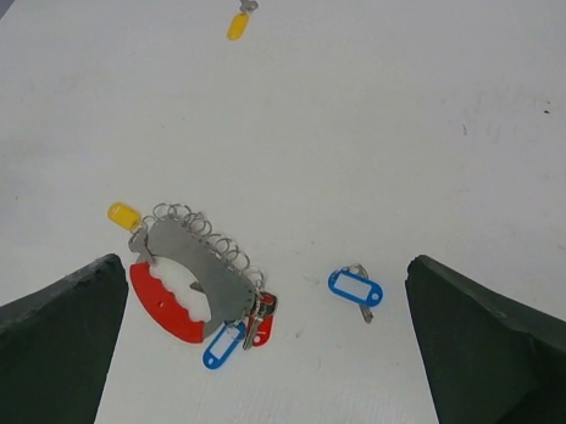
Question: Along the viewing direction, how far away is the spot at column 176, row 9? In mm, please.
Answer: I'd say 696 millimeters.

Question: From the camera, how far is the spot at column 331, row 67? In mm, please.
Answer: Approximately 548 millimeters.

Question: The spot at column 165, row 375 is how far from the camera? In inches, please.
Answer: That's 16.4 inches.

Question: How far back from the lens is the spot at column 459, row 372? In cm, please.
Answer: About 11.1 centimeters.

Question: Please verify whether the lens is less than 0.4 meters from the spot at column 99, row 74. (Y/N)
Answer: N.

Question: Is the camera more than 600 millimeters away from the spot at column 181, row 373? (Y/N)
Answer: N.

